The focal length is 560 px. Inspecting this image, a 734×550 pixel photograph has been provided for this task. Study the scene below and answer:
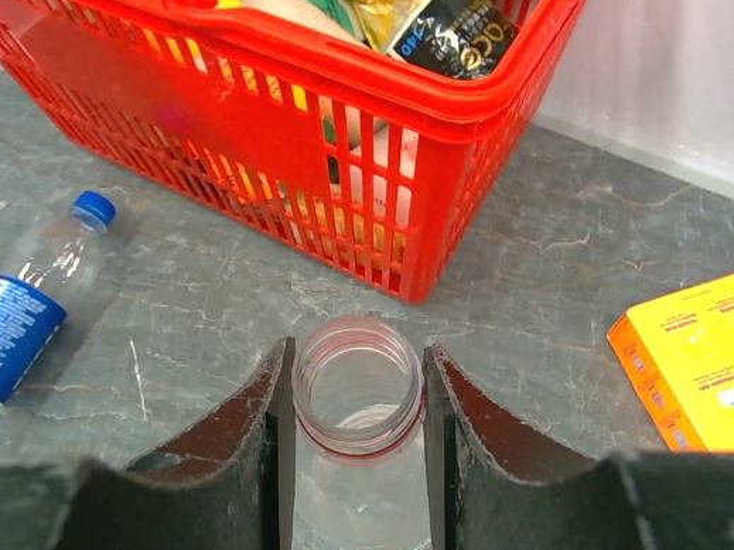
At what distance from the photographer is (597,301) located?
1.418 feet

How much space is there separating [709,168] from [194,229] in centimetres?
46.7

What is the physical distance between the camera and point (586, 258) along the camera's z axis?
1.487 ft

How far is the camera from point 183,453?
0.079 meters

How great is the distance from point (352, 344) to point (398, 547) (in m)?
0.083

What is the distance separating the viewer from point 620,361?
0.405 m

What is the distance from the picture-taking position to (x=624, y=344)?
0.391m

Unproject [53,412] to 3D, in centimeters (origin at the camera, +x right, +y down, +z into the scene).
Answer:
(-22.7, 9.9, 39.7)

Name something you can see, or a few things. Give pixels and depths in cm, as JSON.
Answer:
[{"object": "blue-labelled bottle", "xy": [4, 328], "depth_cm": 37.3}]

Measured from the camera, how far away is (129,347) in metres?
0.422

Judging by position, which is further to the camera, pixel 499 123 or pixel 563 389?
pixel 563 389

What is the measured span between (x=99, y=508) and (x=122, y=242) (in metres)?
0.475

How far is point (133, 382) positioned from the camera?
40.7cm

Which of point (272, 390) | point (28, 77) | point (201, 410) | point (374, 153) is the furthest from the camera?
point (28, 77)

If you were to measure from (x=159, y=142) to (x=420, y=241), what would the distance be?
217mm

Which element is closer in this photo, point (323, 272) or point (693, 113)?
point (323, 272)

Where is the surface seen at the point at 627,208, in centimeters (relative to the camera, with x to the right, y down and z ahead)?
(22.6, -5.8, 47.9)

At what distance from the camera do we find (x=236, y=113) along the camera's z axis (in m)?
0.317
